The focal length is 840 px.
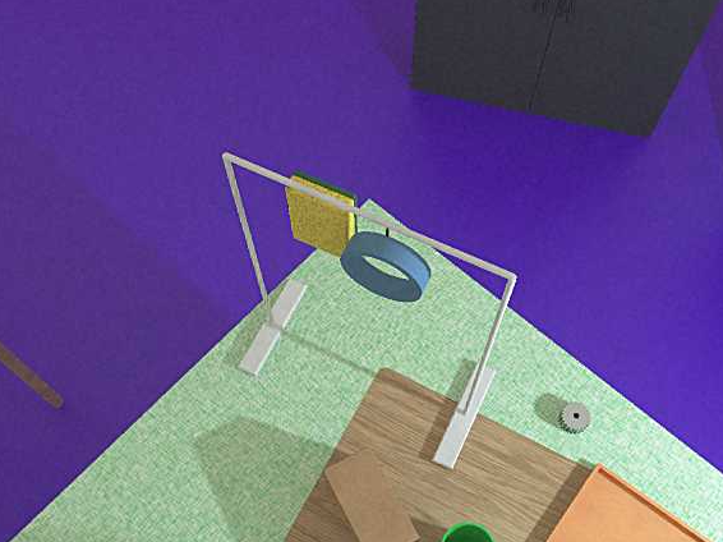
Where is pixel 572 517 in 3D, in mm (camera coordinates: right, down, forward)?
(285, 332, 1125)

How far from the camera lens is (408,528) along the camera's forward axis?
41.07 inches

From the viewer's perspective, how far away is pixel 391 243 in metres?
0.827

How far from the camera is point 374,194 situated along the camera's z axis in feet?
7.610

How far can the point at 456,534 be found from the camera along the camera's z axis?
3.625ft

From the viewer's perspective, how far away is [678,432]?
2017mm

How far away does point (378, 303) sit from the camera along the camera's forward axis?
127.1 cm

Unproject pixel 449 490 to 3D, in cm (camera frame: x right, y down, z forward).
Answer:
(12.0, 30.1, 114.6)

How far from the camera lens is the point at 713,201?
7.541ft

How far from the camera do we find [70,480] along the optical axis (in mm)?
1983

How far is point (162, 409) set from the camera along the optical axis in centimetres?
120.1

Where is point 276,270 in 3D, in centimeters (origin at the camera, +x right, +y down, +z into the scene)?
(-22.4, -0.1, 222.1)
